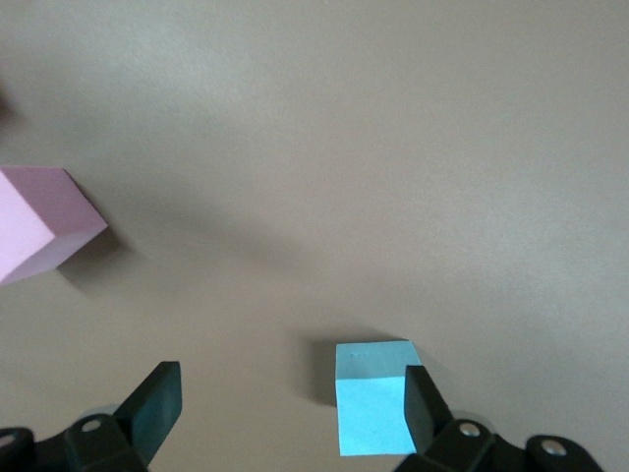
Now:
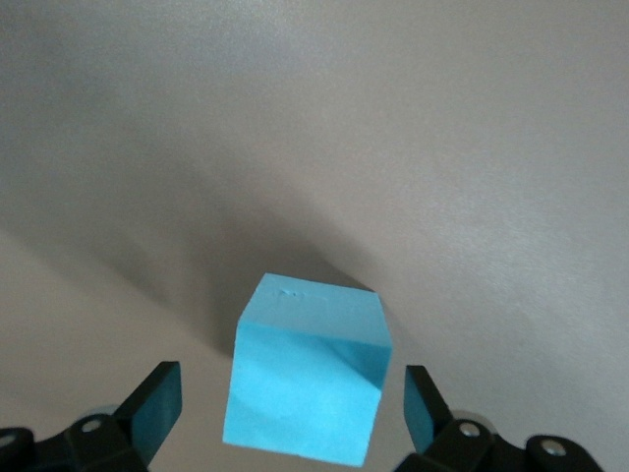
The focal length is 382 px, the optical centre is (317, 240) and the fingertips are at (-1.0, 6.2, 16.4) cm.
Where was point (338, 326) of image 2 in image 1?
[392, 370]
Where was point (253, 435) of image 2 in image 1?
[358, 447]
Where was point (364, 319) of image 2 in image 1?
[406, 359]
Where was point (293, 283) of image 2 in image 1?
[357, 347]
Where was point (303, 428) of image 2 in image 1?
[386, 436]
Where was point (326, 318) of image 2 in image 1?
[383, 365]
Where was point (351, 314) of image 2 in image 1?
[397, 358]
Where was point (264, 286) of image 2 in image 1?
[340, 353]
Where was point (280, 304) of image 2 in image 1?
[353, 363]
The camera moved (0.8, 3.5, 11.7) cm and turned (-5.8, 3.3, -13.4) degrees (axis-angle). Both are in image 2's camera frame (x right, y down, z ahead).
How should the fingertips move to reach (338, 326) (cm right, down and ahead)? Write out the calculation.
Same point in image 1: (392, 370)
Lens distortion: small
Corrected for the turn = (392, 370) rotated by (5.8, -3.3, 13.4) degrees = (341, 338)
Parallax in y = 338 - 326 = 12 px
Pixels from centre = 338 - 240 = 98 px
Depth = (focal length × move down - pixels from centre × move ahead) / parallax = (382 × 3.5 - 98 × 11.7) / 12 = (1337 - 1146.6) / 12 = 190.4 / 12 = 15.9 cm
Right of the camera = (x - centre x) × depth / focal length = (338 - 317) × 15.9 / 382 = 0.9 cm
Down from the camera = (y - centre y) × depth / focal length = (326 - 240) × 15.9 / 382 = 3.6 cm
Offset = (right, down, depth) - fingertips = (0.9, 3.6, 15.9) - (-1.0, 6.2, 16.4) = (1.9, -2.6, -0.5) cm
Between the fingers? no
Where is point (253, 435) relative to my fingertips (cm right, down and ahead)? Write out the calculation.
Same point in image 1: (358, 447)
Lens distortion: small
Corrected for the turn = (358, 447) rotated by (5.8, -3.3, 13.4) degrees = (292, 401)
Parallax in x = 292 - 253 = 39 px
Pixels from centre = 292 - 317 = -25 px
Depth = (focal length × move right - pixels from centre × move ahead) / parallax = (382 × 0.8 - (-25) × 11.7) / 39 = (305.6 - (-292.5)) / 39 = 598.1 / 39 = 15.3 cm
Right of the camera = (x - centre x) × depth / focal length = (253 - 317) × 15.3 / 382 = -2.6 cm
Down from the camera = (y - centre y) × depth / focal length = (435 - 240) × 15.3 / 382 = 7.8 cm
Offset = (right, down, depth) - fingertips = (-2.6, 7.8, 15.3) - (-1.0, 6.2, 16.4) = (-1.6, 1.6, -1.1) cm
Between the fingers? maybe
